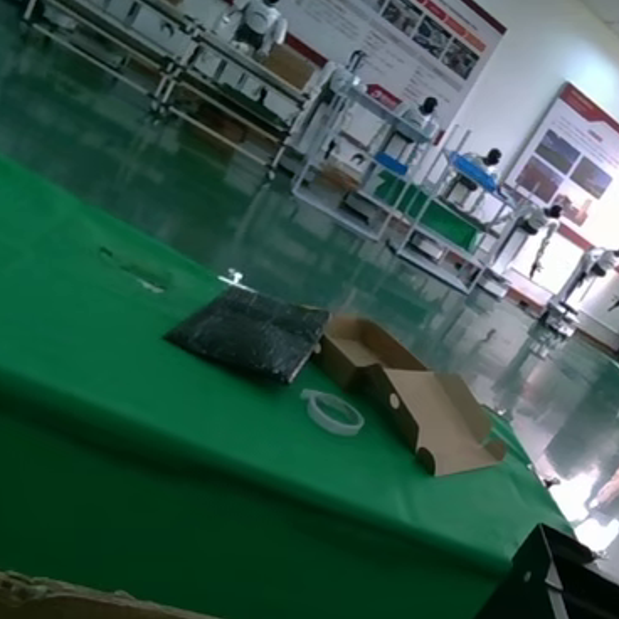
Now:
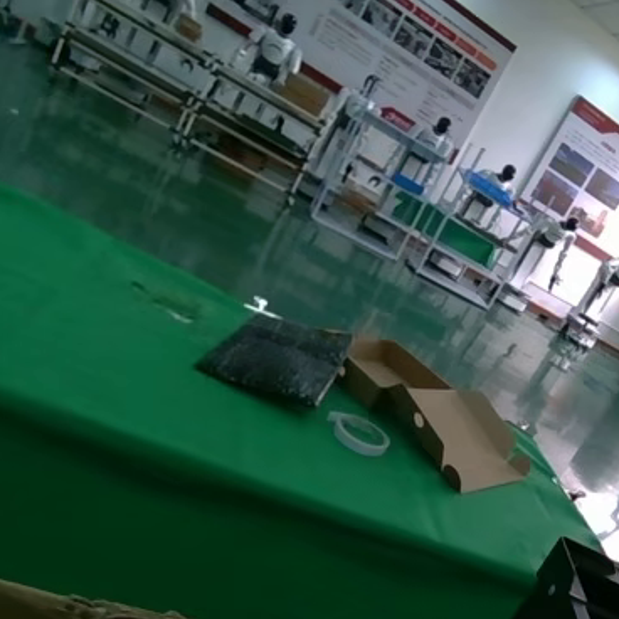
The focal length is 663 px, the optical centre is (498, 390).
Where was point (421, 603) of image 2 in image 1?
[390, 586]
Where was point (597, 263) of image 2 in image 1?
[580, 252]
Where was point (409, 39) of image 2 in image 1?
[398, 15]
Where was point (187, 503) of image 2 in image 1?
[151, 478]
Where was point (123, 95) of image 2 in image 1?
[99, 56]
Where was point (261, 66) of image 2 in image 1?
[245, 34]
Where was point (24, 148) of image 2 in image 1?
out of view
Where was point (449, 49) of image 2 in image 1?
[439, 28]
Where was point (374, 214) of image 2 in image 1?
[356, 192]
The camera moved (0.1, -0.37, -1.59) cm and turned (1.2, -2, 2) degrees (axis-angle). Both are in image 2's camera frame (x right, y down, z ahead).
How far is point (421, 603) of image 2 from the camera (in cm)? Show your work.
In image 1: (390, 586)
Lens distortion: small
With the camera's turn undone = (390, 586) rotated by (-1.2, 2, -2) degrees = (420, 603)
Shift in x = 420 - 421 = -1 px, too small to triangulate
Estimated depth ≈ 88.8 cm
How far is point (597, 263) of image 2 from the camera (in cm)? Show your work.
In image 1: (580, 252)
Lens distortion: small
With the camera's turn undone = (580, 252) rotated by (-1.2, 2, -2) degrees = (599, 263)
Shift in x = 599 - 597 = 2 px, too small to triangulate
Estimated depth ≈ 870.4 cm
